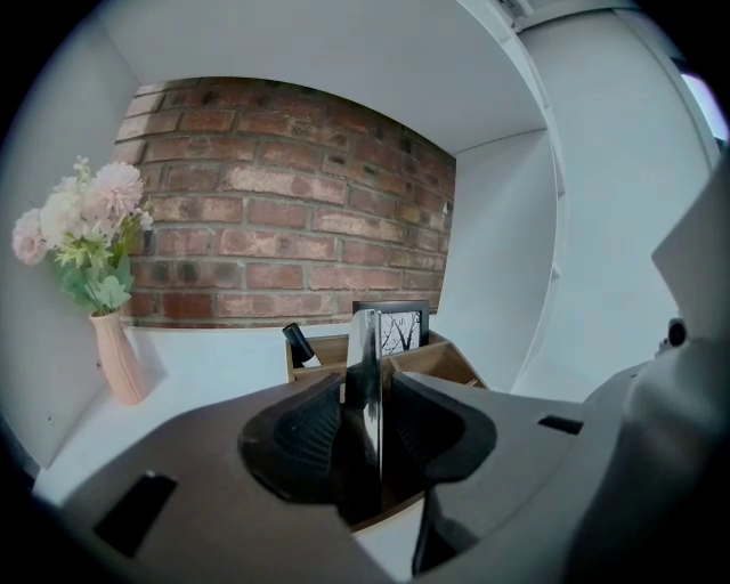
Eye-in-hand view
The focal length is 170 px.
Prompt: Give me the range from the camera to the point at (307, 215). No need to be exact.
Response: 31 cm

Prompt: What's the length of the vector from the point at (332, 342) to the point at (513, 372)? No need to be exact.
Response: 33 cm

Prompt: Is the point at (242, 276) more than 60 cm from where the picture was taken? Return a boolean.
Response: false

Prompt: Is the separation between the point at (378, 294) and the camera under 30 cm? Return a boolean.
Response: false

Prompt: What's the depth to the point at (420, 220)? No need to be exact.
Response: 44 cm

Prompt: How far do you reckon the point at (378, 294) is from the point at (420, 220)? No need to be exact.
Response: 23 cm

